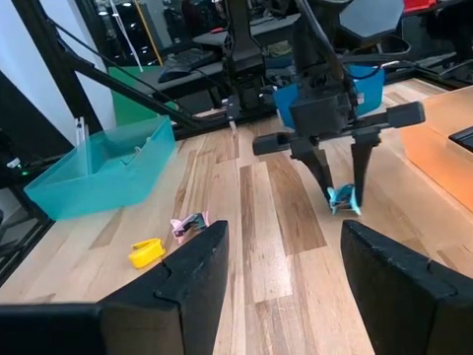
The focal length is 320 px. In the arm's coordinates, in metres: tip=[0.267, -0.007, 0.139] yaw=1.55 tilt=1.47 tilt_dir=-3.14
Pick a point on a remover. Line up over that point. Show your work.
Remover: pixel (342, 200)
Going straight down, the gripper lands: below the image
Offset right in the image ~ 0.050 m
Offset up in the image ~ 0.227 m
Image right, in the arm's axes = (cos(yaw), sin(yaw)) = (cos(1.55), sin(1.55)) = (0.021, 1.000)
Image up, in the arm's axes = (-sin(yaw), cos(yaw)) = (-1.000, 0.021)
Move = offset right * image right + offset up * image up = 0.050 * (0.021, 1.000) + 0.227 * (-1.000, 0.021) = (-0.226, 0.055) m
Goal = tip + move = (0.267, -0.007) + (-0.226, 0.055) = (0.041, 0.048) m
Length of the move = sqrt((-0.226)**2 + 0.055**2) = 0.233 m
Lined up to begin with (within 0.02 m)? 0.233 >= 0.02, so no
